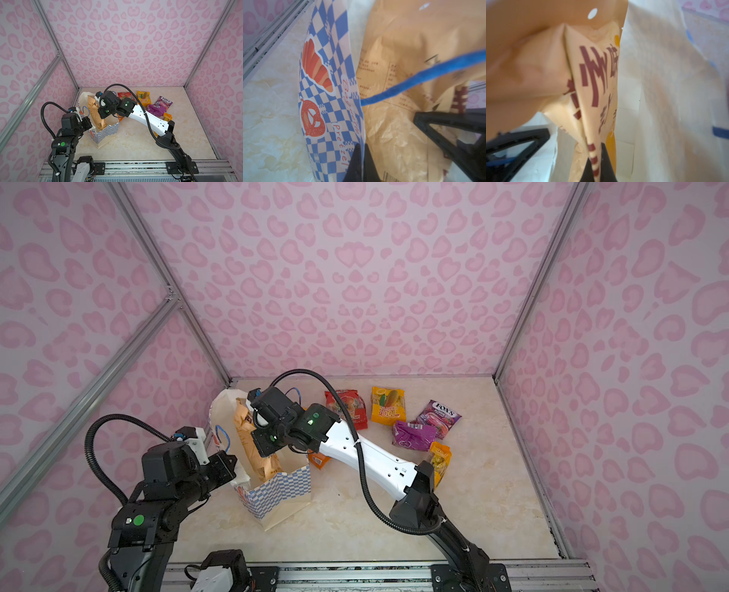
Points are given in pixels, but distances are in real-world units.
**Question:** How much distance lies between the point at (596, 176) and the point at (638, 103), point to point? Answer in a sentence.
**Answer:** The segment joining the point at (596, 176) and the point at (638, 103) has a length of 12.1 inches.

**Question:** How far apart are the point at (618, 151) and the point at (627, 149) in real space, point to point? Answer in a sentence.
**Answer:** In the real scene, the point at (618, 151) and the point at (627, 149) are separated by 1.1 inches, point to point.

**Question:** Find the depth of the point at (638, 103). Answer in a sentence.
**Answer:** The image puts the point at (638, 103) at a depth of 13.7 inches.

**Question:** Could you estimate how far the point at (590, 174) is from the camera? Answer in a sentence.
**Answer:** The camera depth at the point at (590, 174) is 2.4 inches.

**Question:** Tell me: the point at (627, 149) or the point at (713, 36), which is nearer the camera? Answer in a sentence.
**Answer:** When the point at (627, 149) and the point at (713, 36) are compared by distance to the camera, the closer is the point at (627, 149).

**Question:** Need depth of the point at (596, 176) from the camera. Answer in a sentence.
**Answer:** Along the camera's viewing axis, the point at (596, 176) is 2.3 inches out.

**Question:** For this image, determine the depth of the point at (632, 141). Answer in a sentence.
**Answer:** The range from the camera to the point at (632, 141) is 12.8 inches.

